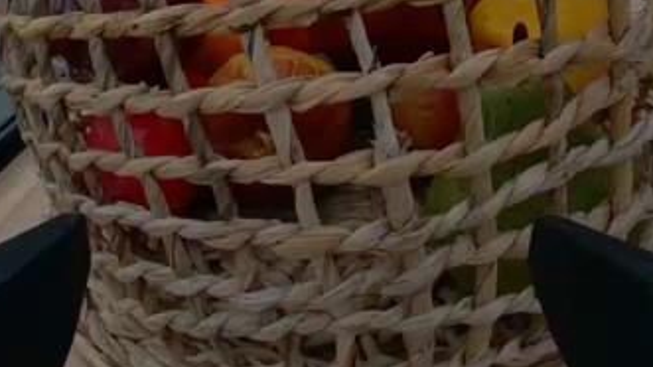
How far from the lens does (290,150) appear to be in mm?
182

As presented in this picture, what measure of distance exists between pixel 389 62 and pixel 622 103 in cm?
7.3

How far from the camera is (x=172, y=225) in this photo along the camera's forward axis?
8.06 inches

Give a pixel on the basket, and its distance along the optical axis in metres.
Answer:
(360,310), 0.206 metres

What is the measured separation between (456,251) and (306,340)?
6.0 cm

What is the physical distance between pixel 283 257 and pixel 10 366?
12.3 cm

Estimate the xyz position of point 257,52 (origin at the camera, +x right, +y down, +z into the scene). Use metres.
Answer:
(-0.019, -0.036, 0.174)

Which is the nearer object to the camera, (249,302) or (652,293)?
(652,293)

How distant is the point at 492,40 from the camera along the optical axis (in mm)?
186

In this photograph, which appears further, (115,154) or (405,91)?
(115,154)

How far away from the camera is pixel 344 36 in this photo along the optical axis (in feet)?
0.62

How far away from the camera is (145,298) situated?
23.5 centimetres

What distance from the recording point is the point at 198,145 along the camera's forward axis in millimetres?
190

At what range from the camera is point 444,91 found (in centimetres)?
19.1

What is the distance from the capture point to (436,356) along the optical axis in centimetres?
22.0

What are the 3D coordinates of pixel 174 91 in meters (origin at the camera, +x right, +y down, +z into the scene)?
(-0.045, -0.027, 0.185)

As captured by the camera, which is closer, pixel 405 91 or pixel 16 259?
pixel 16 259

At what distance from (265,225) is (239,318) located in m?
0.04
